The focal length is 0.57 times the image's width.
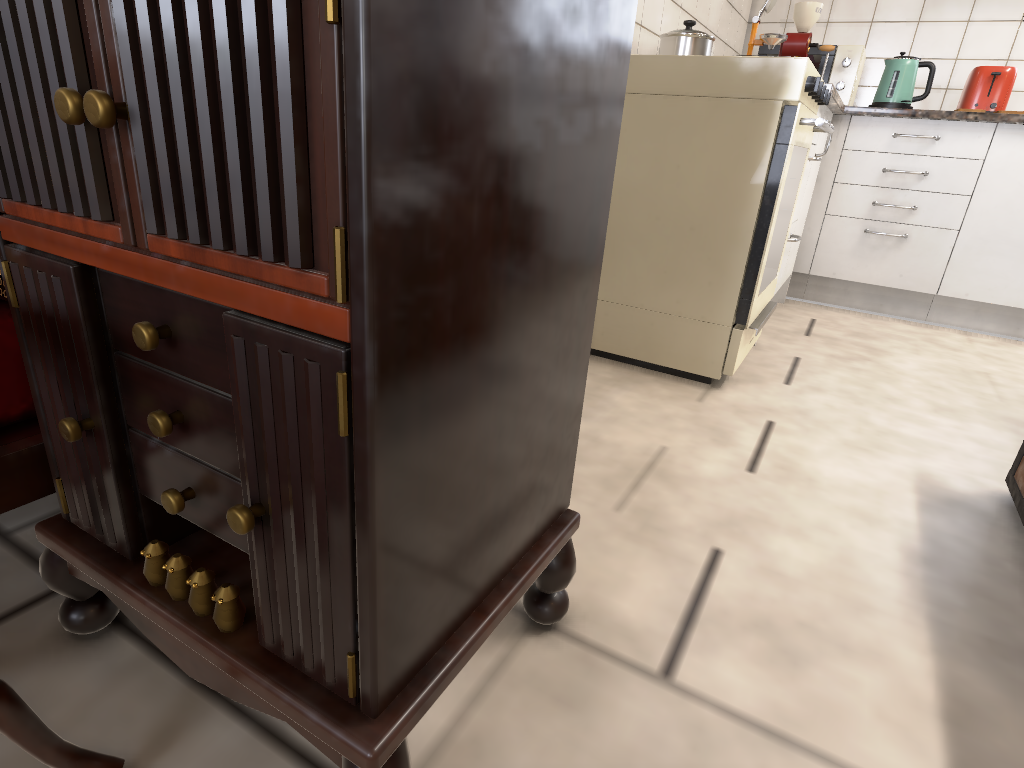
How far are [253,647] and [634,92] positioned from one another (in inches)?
66.33

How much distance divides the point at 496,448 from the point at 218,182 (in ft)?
1.112

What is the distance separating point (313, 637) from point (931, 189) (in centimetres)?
311.5

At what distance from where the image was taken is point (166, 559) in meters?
0.668

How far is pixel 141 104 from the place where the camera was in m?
0.445

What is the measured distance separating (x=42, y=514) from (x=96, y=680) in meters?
0.441

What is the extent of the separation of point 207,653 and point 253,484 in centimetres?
22.7

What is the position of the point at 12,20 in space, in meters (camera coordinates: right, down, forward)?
(-0.410, -0.299, 0.493)

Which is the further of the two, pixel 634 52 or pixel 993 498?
pixel 634 52

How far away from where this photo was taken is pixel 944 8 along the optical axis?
2875 millimetres

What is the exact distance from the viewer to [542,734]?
0.738m

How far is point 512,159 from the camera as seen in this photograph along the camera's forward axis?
496 mm

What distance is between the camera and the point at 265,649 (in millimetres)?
604

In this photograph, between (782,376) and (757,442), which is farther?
(782,376)

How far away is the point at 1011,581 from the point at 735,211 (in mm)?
1068

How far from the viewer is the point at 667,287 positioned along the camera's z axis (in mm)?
1841

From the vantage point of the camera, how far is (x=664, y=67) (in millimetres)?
1663

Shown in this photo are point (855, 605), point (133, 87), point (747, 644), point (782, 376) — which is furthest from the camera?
point (782, 376)

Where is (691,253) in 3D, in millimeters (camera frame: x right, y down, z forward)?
(532, -386, 1776)

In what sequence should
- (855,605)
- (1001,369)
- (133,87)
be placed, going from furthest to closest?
1. (1001,369)
2. (855,605)
3. (133,87)

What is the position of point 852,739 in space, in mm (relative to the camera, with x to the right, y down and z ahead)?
(434, 453, 765)

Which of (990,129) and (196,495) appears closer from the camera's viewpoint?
(196,495)

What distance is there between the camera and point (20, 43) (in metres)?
0.500
